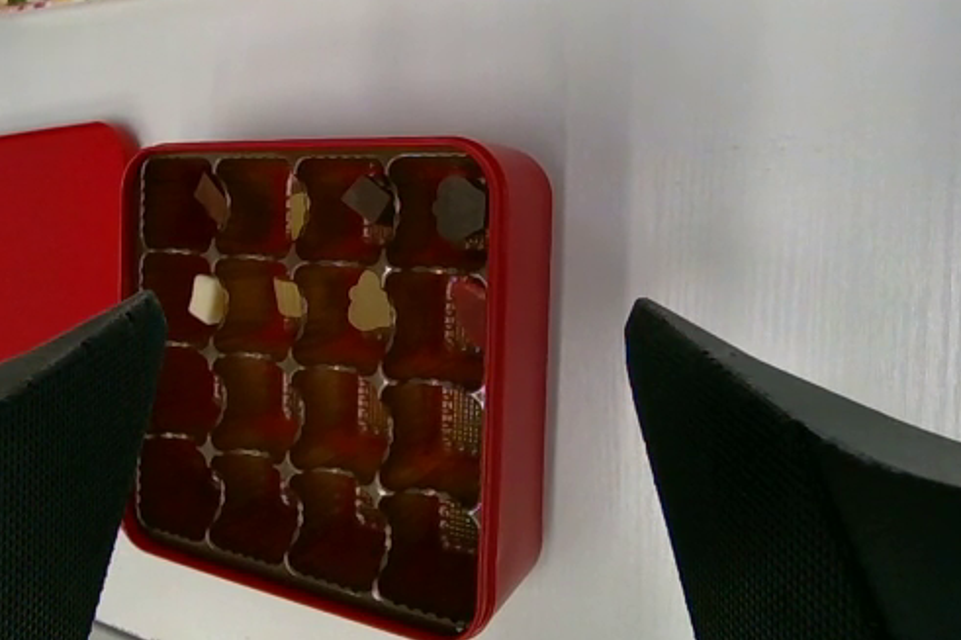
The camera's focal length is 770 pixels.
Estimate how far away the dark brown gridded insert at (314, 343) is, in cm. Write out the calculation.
True size ≈ 17.6 cm
Opposite edges: (314, 153), (314, 594)
Apparent size = 594 − 153 = 441 px
Depth = focal length × true size / apparent size = 770 × 17.6 / 441 = 30.7 cm
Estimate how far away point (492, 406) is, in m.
0.264
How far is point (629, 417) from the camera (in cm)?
29.8
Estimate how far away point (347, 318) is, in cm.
33.1
